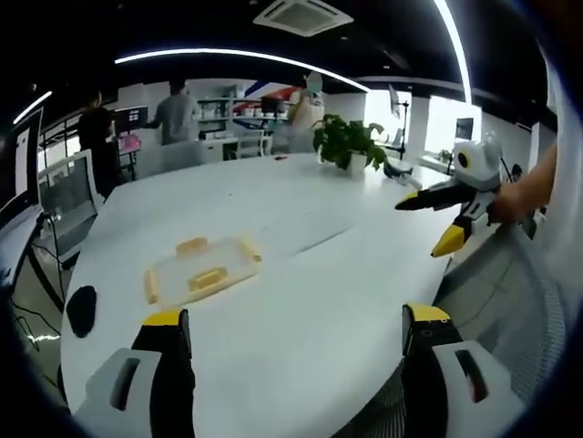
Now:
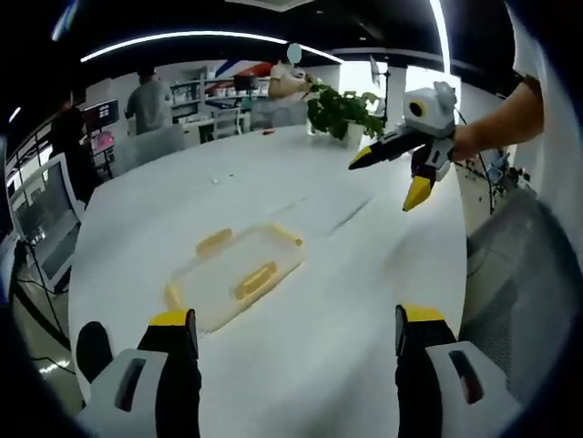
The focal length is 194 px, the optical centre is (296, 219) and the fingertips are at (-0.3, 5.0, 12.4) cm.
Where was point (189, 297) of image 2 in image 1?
[163, 284]
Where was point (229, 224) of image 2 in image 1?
[206, 234]
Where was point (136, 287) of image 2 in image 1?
[126, 270]
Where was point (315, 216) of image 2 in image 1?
[286, 238]
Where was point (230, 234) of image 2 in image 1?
[206, 242]
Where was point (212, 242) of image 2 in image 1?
[190, 245]
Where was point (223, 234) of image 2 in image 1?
[198, 241]
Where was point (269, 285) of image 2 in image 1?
[218, 285]
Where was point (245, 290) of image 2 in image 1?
[197, 285]
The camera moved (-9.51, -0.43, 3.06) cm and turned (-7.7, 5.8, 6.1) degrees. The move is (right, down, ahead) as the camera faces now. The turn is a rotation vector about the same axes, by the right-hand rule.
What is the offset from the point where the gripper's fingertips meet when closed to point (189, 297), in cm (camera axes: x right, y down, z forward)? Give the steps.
Same point in image 1: (163, 284)
Lens distortion: too large to triangulate
Depth ≈ 20.8 cm
Right of the camera ≈ -13.8 cm
Down from the camera ≈ 10.0 cm
Offset = (right, down, depth) - fingertips = (-13.8, 10.0, 20.8) - (-0.3, 5.0, 12.4) = (-13.5, 5.0, 8.4) cm
Is that point where the fingertips would close? no
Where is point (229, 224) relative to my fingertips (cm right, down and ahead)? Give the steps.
Same point in image 1: (206, 234)
Lens distortion: too large to triangulate
Depth ≈ 33.6 cm
Right of the camera ≈ -12.2 cm
Down from the camera ≈ 0.9 cm
Offset = (right, down, depth) - fingertips = (-12.2, 0.9, 33.6) - (-0.3, 5.0, 12.4) = (-11.9, -4.1, 21.2) cm
Is that point where the fingertips would close? no
